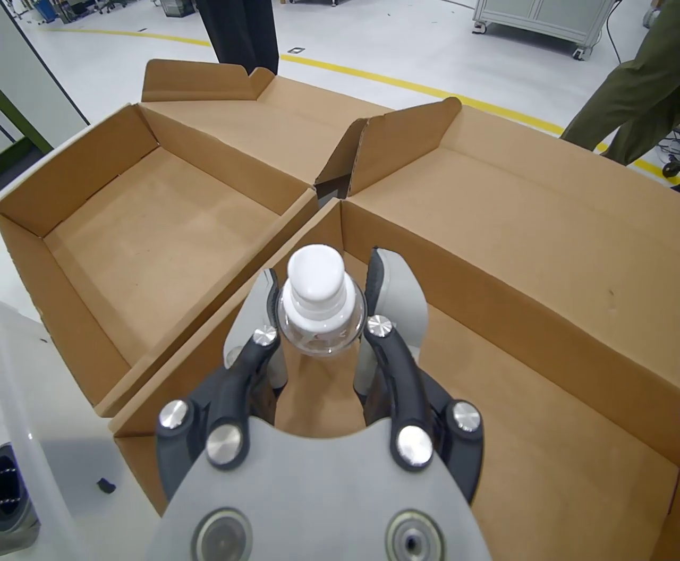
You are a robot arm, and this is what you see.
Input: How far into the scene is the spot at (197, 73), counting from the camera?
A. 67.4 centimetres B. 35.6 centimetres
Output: B.
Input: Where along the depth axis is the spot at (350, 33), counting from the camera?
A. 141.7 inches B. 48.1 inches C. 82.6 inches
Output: C.
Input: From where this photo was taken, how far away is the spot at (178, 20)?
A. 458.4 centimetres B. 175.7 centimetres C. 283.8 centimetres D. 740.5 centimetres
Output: C.
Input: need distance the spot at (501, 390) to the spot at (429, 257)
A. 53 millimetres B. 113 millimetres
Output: B.
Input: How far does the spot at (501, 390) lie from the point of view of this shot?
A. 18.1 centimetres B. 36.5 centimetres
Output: A.
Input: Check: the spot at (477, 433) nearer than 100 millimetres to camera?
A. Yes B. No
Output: A.
